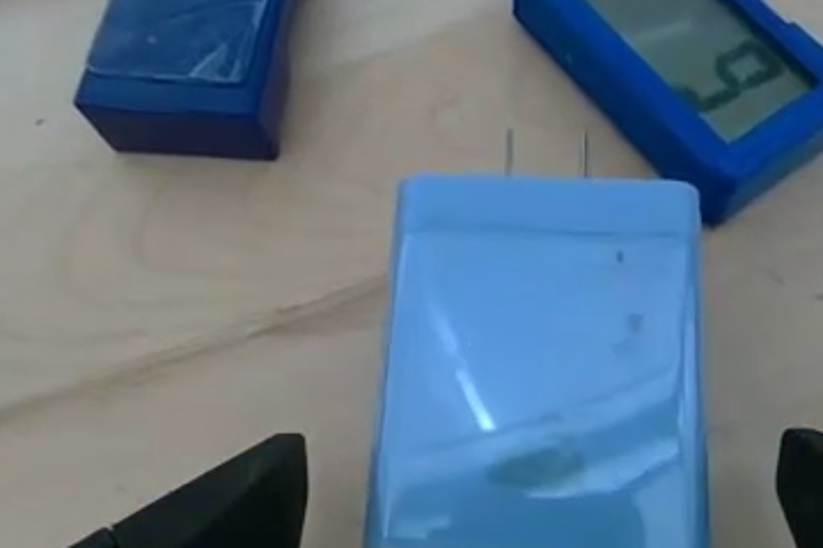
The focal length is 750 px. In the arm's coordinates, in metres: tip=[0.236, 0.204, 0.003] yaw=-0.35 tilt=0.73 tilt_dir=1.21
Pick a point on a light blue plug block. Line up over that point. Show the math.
Light blue plug block: at (539, 374)
Spot straight below the gripper: (540, 455)
Offset right in the picture ≈ 0.000 m
Offset up in the picture ≈ 0.009 m
Picture right, in the arm's axes = (cos(yaw), sin(yaw)) = (cos(-0.35), sin(-0.35)) = (0.939, -0.343)
Picture up, in the arm's axes = (-sin(yaw), cos(yaw)) = (0.343, 0.939)
Move = offset right × picture right + offset up × picture up = 0.000 × (0.939, -0.343) + 0.009 × (0.343, 0.939) = (0.003, 0.008) m
Target = tip + move = (0.236, 0.204) + (0.003, 0.008) = (0.239, 0.212) m
Distance to move = √(0.003² + 0.008²) = 0.009 m
Already lined up (within 0.02 m)? 0.009 < 0.02, so yes
